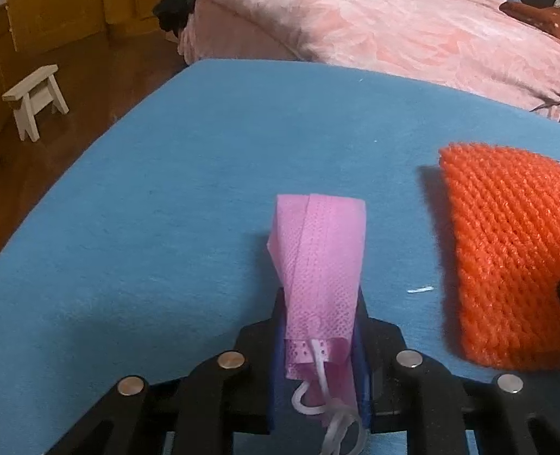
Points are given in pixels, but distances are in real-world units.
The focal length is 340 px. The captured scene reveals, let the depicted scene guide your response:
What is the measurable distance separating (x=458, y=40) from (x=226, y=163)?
1.746ft

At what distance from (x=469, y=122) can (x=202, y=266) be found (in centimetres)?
28.2

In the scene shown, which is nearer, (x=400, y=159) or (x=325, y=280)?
(x=325, y=280)

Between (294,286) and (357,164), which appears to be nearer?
(294,286)

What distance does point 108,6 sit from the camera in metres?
2.12

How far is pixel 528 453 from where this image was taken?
38 millimetres

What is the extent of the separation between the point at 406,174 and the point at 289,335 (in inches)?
6.58

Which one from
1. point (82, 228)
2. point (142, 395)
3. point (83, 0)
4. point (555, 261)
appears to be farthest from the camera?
point (83, 0)

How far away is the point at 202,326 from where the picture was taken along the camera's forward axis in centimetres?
15.1

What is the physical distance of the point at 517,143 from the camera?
0.26 meters

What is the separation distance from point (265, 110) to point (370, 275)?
0.18 meters

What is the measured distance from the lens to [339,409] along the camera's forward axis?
97 mm

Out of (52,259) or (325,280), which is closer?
(325,280)

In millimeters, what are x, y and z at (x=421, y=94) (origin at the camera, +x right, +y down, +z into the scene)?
(152, -145, 318)

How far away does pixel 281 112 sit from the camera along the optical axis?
0.28m

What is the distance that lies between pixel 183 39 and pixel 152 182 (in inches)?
57.39

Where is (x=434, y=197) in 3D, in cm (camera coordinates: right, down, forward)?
(10.4, -2.0, 20.9)

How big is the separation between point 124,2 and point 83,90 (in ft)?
4.19

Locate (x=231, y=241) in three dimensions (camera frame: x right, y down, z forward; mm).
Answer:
(-27, 8, 185)

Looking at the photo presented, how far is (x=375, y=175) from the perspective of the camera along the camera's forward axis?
0.22 m

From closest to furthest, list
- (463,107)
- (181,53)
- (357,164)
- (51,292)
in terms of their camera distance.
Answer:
(51,292), (357,164), (463,107), (181,53)

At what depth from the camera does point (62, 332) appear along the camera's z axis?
142 millimetres

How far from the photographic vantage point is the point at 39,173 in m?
1.06
